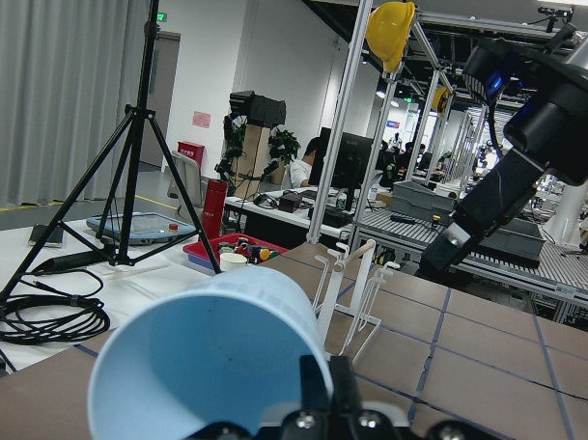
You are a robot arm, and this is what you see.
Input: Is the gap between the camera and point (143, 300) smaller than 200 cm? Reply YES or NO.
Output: YES
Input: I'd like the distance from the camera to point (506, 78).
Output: 35.9 cm
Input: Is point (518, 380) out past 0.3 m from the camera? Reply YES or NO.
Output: YES
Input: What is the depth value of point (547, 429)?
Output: 71.9 cm
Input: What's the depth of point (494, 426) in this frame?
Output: 69.7 cm
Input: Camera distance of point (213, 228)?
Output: 149.5 cm
